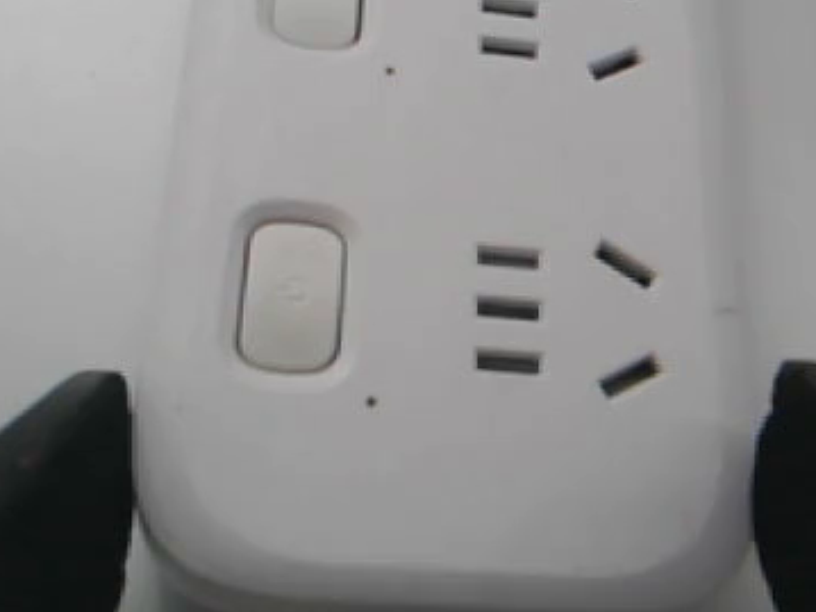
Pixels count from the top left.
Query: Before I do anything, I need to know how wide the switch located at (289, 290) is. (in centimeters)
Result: 1.0 cm.
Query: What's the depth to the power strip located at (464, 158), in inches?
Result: 5.0 in.
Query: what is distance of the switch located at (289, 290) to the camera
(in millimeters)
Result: 117 mm.
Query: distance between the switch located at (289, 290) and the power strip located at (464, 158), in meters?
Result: 0.025 m.
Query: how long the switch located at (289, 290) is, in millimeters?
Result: 16 mm.
